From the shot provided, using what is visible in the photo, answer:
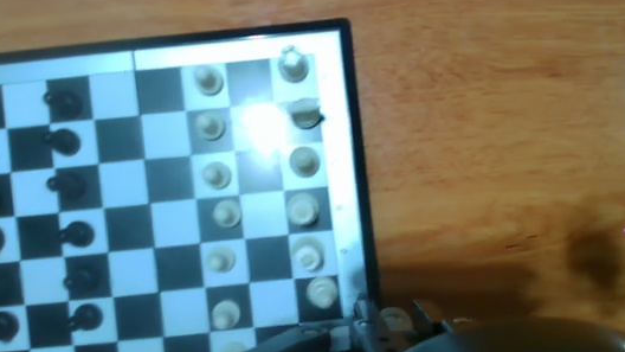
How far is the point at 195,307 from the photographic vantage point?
0.877ft

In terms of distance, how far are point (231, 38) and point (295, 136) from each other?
6.0 centimetres

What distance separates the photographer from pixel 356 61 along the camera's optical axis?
0.29 metres

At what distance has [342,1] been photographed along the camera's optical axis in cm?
28.9

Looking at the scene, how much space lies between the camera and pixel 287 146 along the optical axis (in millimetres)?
270

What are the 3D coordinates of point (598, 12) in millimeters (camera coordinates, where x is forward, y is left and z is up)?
(288, -150, 86)

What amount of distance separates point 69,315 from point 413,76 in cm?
21.6

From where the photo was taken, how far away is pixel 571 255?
0.929 ft

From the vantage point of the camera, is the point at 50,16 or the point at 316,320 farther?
the point at 50,16

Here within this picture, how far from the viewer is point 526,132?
0.29 meters

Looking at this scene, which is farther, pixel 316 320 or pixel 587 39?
pixel 587 39

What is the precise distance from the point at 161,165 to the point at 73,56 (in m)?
0.07

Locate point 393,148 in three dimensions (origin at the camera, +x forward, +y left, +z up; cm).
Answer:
(28.6, -4.3, 1.4)

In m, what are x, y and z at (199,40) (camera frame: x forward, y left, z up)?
(0.273, 0.057, 0.068)

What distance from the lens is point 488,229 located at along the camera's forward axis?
284mm

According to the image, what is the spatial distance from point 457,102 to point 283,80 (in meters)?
0.09

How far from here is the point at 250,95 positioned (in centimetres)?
27.1

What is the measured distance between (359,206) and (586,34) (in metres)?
0.15

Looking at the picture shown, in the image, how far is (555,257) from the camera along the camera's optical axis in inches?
11.15

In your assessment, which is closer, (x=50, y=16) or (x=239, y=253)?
(x=239, y=253)

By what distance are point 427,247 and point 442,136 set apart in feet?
0.19
